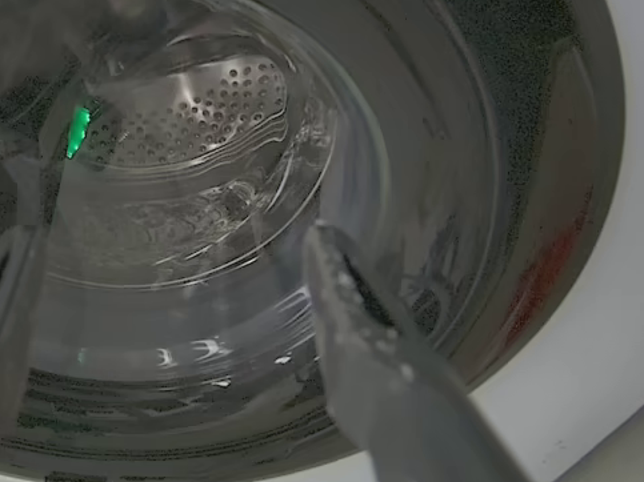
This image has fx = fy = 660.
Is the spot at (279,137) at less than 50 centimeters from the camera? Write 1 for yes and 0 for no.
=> 1
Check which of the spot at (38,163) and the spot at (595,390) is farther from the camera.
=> the spot at (595,390)
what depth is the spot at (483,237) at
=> approx. 36.7 centimeters
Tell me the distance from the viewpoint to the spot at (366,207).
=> approx. 37.7 centimeters
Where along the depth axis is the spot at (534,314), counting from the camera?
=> approx. 41.1 centimeters
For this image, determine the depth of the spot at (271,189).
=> approx. 41.4 centimeters
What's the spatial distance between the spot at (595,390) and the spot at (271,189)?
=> approx. 31.8 centimeters
